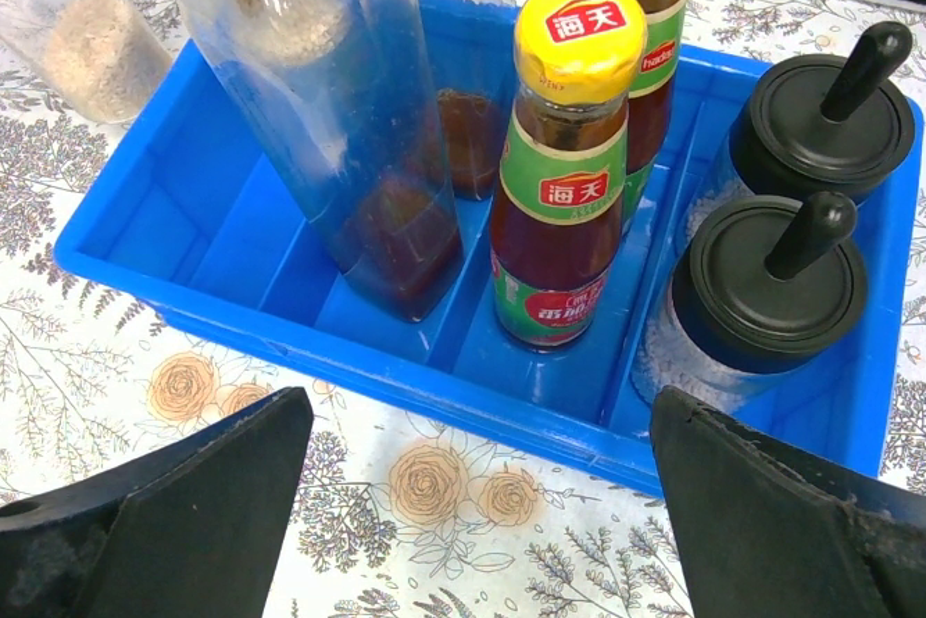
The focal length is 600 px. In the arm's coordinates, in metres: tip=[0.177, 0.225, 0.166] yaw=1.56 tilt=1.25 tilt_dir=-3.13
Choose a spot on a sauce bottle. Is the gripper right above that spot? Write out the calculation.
Sauce bottle: at (568, 170)
Where the gripper would land: (504, 481)
Gap right in the image ≈ 0.027 m
Gap up in the image ≈ 0.071 m
Image right, in the arm's axes = (cos(yaw), sin(yaw)) = (cos(1.56), sin(1.56)) = (0.011, 1.000)
Image up, in the arm's axes = (-sin(yaw), cos(yaw)) = (-1.000, 0.011)
Move = gap right * image right + gap up * image up = 0.027 * (0.011, 1.000) + 0.071 * (-1.000, 0.011) = (-0.071, 0.028) m
Target = tip + move = (0.177, 0.225) + (-0.071, 0.028) = (0.106, 0.253) m
Distance to move = sqrt((-0.071)^2 + 0.028^2) = 0.076 m
Lined up (within 0.02 m)? 0.076 >= 0.02, so no
